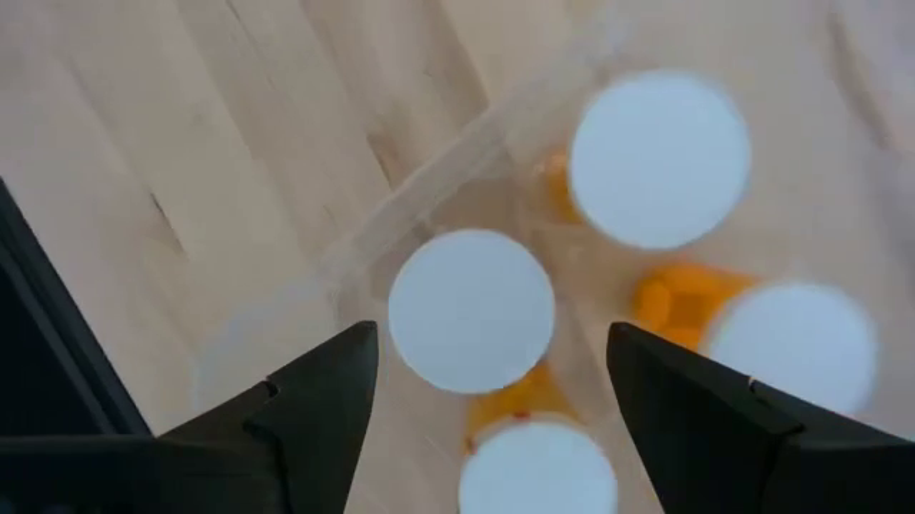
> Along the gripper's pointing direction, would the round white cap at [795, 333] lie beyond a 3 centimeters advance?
No.
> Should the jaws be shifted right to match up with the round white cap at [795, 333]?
Yes.
